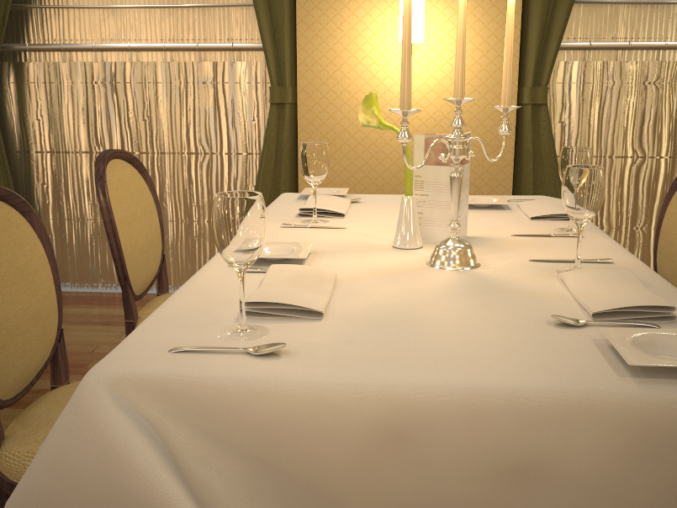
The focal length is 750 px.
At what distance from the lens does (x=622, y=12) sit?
3.73 metres

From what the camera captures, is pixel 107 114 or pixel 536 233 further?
pixel 107 114

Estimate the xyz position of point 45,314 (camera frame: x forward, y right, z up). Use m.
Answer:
(1.68, -0.66, -0.14)

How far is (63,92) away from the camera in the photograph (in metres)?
4.00

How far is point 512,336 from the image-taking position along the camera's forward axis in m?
1.20

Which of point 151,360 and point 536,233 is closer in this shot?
point 151,360

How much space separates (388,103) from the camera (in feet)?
12.1

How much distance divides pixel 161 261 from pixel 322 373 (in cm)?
155

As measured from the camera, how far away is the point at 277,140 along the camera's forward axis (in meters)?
3.82

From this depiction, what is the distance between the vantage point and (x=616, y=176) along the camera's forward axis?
385 cm

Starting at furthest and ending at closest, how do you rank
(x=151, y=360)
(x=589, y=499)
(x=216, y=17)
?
(x=216, y=17) → (x=151, y=360) → (x=589, y=499)

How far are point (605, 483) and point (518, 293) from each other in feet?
1.63

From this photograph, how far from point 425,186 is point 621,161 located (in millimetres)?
2353

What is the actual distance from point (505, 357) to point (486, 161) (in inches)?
107

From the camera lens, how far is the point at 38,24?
3984 millimetres

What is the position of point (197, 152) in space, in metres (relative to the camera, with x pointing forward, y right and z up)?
(4.01, -0.76, 0.55)

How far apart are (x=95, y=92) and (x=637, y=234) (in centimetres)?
297

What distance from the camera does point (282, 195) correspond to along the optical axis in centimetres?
265

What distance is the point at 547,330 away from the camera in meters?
1.23

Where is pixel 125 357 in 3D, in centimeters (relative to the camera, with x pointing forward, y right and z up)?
(110, -31, -15)

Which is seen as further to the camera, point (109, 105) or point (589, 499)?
point (109, 105)

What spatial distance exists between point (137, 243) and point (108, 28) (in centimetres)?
215

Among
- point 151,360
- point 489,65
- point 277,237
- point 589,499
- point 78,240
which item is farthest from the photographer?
point 78,240
